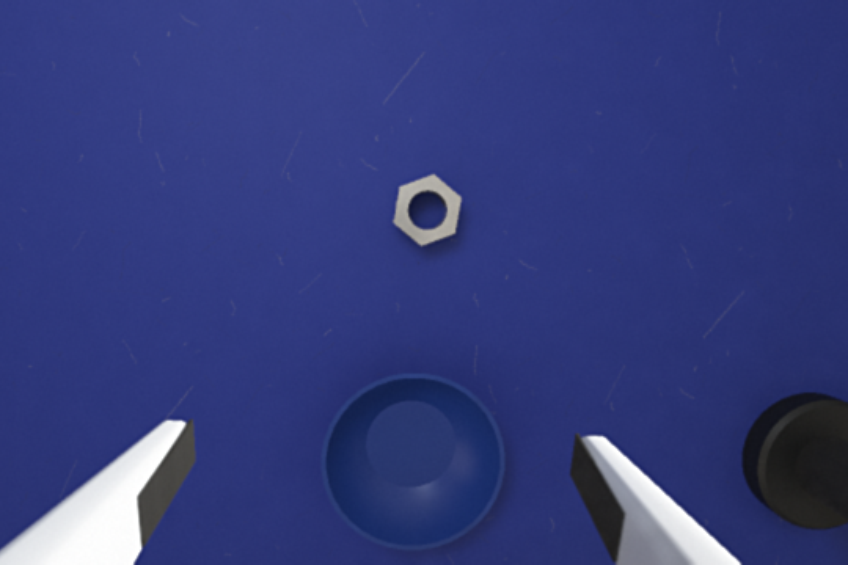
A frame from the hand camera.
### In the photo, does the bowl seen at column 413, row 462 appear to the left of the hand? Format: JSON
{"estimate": false}

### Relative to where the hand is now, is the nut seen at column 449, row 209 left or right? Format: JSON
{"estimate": "right"}

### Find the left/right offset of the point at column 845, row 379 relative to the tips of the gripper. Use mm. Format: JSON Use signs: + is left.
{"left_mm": -311}

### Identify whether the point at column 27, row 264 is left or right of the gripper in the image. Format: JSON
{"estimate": "left"}

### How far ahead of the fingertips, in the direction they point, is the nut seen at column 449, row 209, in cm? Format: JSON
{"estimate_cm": 25.6}

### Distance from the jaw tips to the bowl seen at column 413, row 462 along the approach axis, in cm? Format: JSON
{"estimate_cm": 24.3}

